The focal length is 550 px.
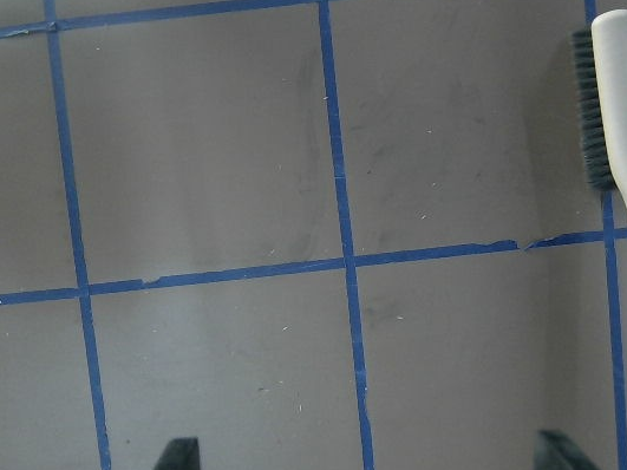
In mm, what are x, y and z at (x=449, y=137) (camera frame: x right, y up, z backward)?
(122, 87, -492)

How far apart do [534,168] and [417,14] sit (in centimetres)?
17.2

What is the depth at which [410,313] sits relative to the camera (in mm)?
499

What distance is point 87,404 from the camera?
50.6 centimetres

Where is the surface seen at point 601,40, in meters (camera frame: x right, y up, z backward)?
(0.232, 0.156, -0.440)

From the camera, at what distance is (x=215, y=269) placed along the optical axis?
0.500m

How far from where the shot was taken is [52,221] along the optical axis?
0.500 meters

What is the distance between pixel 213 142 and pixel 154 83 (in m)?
0.074

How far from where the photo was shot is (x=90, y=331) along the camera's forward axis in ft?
1.652

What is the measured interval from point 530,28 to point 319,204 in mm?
243

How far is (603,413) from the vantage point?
1.639ft

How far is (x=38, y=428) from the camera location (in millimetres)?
508

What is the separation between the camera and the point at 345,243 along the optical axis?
497mm

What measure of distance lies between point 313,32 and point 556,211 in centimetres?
27.1

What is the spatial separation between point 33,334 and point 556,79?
527mm

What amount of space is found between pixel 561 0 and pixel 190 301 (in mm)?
426

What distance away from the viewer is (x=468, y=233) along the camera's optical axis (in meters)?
0.495

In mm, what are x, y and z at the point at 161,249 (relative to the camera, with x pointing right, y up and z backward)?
(-138, -13, -500)
